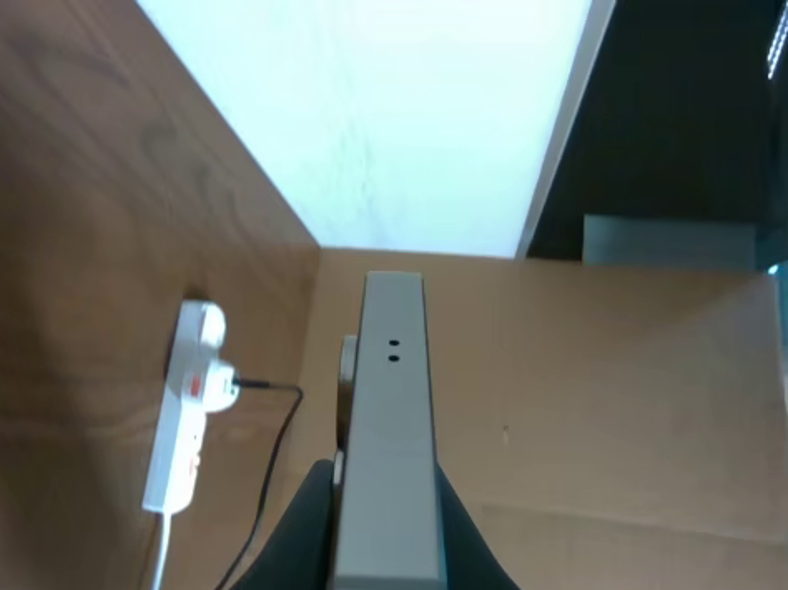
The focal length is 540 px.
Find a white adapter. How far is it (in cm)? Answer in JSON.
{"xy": [200, 376], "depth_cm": 52.2}
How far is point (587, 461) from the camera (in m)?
0.83
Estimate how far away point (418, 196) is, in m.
0.76
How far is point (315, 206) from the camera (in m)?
0.84
